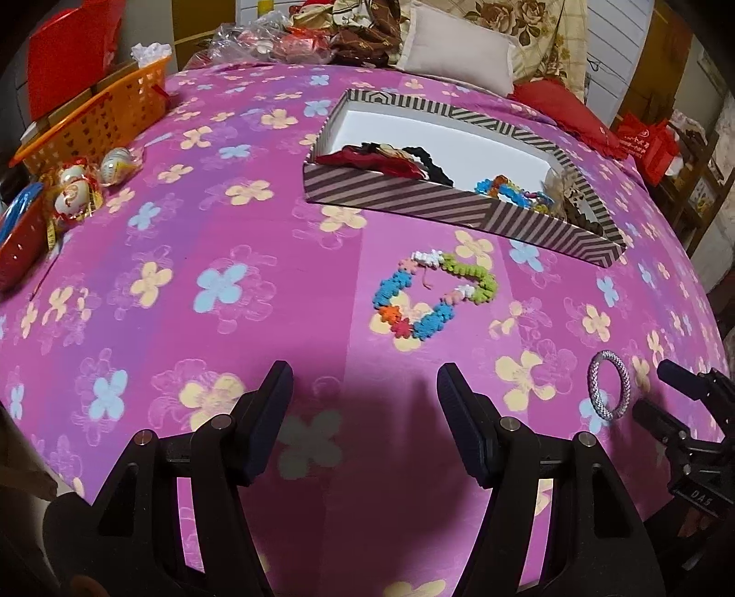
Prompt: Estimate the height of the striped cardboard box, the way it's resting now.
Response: 1.2 in

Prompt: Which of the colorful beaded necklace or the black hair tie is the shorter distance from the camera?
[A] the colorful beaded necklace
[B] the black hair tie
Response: A

